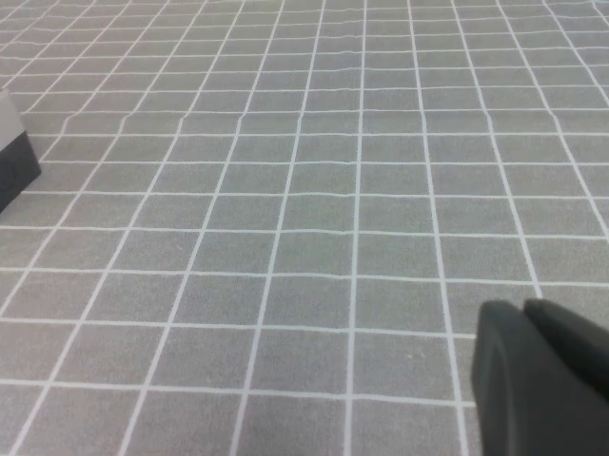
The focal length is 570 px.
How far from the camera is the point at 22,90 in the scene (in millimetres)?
530

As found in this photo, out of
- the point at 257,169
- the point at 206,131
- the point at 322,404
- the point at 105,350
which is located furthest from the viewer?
the point at 206,131

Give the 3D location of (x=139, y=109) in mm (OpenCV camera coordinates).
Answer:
(-131, -105, 483)

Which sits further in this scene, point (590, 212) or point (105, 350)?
point (590, 212)

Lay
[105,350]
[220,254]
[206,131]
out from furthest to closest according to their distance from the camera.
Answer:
[206,131] → [220,254] → [105,350]

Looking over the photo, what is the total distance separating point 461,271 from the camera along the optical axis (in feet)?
1.003

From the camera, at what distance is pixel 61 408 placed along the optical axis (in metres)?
0.260

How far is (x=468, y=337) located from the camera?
0.890 ft

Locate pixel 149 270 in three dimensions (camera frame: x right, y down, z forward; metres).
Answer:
(-0.084, 0.020, 0.328)

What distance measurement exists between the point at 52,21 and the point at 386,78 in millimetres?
416

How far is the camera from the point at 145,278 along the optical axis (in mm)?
322

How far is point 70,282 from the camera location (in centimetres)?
32.5

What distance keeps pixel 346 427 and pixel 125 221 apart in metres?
0.201

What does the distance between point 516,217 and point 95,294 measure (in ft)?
0.796

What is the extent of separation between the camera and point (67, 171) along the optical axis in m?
0.417

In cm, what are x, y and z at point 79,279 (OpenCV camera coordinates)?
(-12.3, 2.6, 32.7)

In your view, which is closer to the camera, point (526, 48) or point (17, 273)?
point (17, 273)

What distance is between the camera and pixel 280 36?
1.886 feet

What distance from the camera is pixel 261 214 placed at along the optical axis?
360 mm

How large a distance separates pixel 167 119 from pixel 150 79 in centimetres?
8.1

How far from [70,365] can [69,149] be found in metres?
0.217

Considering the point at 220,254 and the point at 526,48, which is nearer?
the point at 220,254

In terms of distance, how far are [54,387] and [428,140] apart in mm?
286
